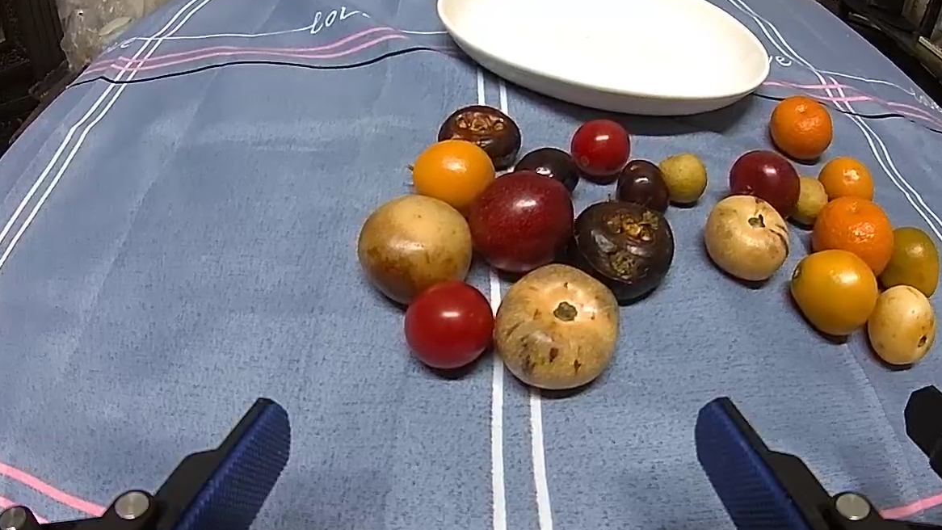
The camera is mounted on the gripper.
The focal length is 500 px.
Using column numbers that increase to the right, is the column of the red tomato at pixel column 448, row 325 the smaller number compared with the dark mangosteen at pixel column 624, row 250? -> Yes.
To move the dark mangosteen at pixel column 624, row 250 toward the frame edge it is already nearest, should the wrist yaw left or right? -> Left.
